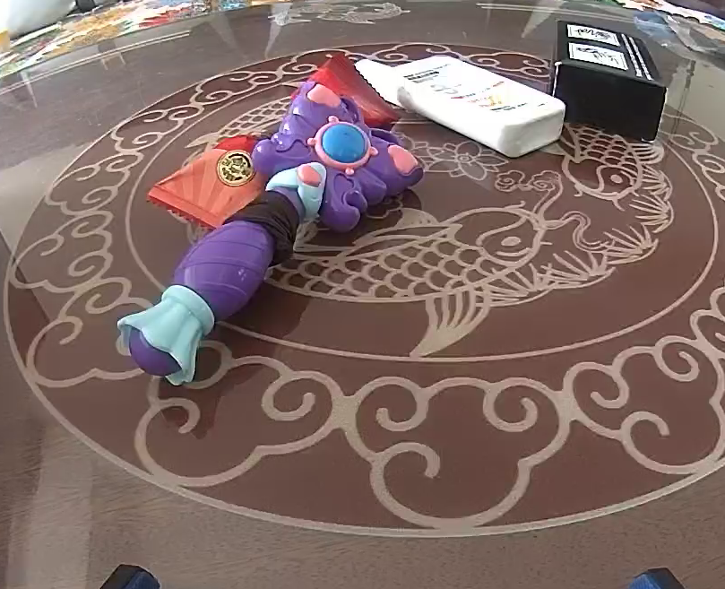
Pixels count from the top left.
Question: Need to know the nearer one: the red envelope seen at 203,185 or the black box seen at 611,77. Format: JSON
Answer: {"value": "red envelope"}

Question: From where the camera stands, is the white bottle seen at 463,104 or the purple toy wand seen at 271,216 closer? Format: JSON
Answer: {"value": "purple toy wand"}

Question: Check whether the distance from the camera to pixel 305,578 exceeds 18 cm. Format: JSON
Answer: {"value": false}

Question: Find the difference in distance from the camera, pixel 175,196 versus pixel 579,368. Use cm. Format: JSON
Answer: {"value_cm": 4.0}

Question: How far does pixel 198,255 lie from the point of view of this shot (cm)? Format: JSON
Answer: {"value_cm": 15.0}

